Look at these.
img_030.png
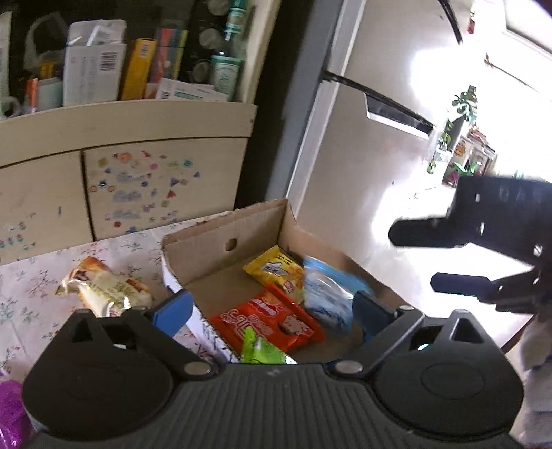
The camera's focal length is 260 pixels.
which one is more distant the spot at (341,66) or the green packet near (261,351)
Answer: spot at (341,66)
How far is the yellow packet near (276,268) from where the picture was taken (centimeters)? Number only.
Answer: 33.7
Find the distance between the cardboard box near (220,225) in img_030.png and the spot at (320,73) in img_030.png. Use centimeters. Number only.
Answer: 30.4
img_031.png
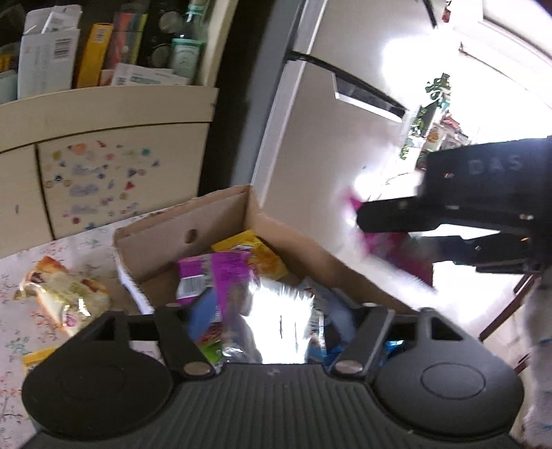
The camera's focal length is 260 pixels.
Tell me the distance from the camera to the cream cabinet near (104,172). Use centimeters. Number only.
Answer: 29.6
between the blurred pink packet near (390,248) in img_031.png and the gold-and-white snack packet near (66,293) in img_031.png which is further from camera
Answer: gold-and-white snack packet
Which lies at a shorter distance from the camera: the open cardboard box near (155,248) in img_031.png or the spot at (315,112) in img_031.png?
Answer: open cardboard box near (155,248) in img_031.png
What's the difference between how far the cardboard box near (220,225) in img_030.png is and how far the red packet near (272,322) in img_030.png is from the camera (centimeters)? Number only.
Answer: 4.4
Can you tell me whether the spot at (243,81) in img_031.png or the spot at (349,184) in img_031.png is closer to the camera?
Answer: spot at (243,81) in img_031.png
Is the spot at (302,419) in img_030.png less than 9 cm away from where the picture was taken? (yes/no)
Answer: yes
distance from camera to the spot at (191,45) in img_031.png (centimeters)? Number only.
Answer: 30.4
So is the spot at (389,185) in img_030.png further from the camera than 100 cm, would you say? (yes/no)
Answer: no
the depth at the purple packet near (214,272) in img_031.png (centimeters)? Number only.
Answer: 23.7
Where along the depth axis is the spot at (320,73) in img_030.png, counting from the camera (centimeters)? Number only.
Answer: 36.9
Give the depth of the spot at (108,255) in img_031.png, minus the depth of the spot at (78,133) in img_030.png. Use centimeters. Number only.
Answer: 5.9
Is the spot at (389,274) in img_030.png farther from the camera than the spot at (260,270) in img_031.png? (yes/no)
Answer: yes
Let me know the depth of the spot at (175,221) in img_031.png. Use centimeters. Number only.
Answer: 26.2
